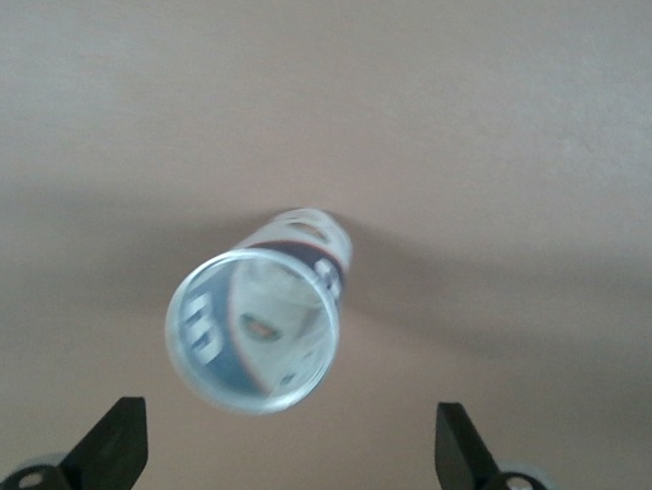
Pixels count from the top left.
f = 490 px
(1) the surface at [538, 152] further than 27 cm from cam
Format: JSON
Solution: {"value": true}
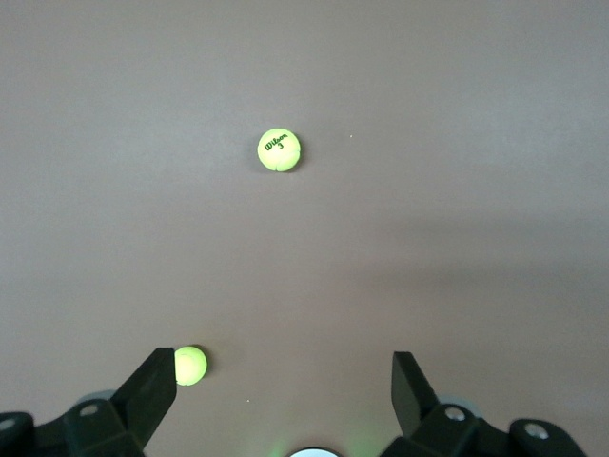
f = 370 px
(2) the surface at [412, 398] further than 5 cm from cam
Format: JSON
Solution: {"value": true}
